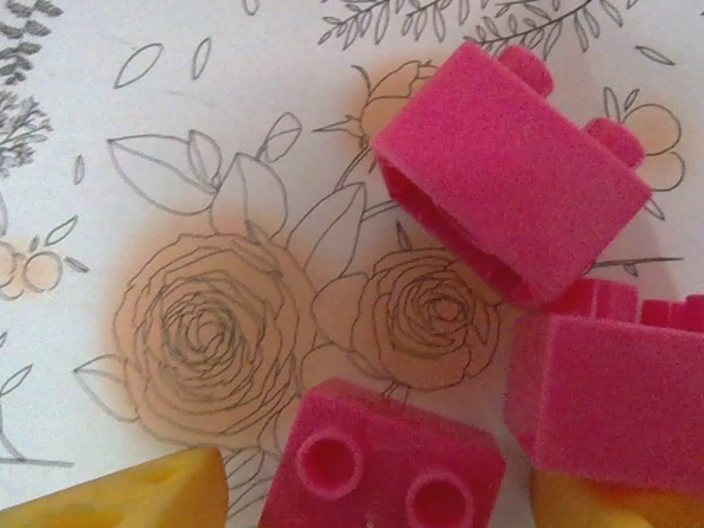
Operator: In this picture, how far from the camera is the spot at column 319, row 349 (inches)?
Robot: The depth is 4.0 inches.
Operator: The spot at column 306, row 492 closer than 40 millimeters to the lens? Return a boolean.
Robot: false
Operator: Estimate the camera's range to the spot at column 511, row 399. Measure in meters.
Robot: 0.087 meters from the camera.
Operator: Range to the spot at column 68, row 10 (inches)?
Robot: 4.6 inches, roughly.
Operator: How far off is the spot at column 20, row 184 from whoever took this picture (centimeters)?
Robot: Roughly 11.4 centimeters from the viewpoint.
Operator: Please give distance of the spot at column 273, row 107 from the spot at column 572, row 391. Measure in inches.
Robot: It comes to 3.0 inches.
